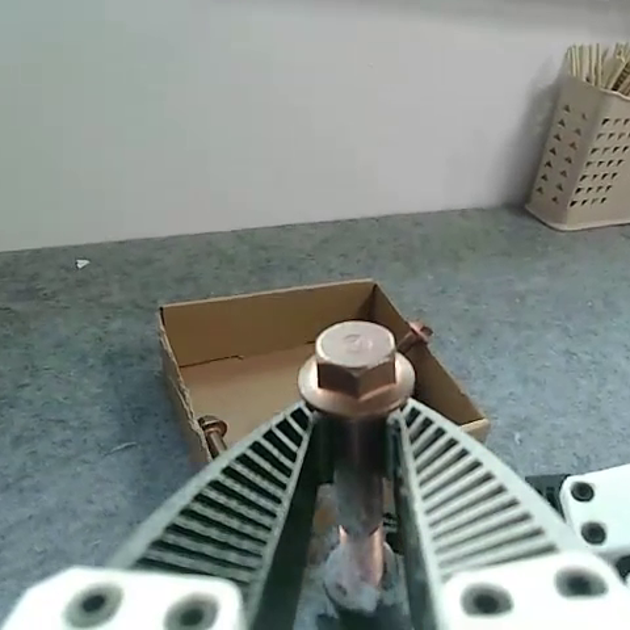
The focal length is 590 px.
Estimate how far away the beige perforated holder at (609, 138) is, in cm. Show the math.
Real size ≈ 14.5 cm
Opposite edges: (586, 227), (624, 96)
Apparent size = √((624 − 586)² + (227 − 96)²) = 136 px
Depth = focal length × real size ÷ apparent size = 590 × 14.5 ÷ 136 = 62.9 cm
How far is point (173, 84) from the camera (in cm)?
44.6
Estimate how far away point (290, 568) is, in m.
0.094
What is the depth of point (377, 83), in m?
0.526
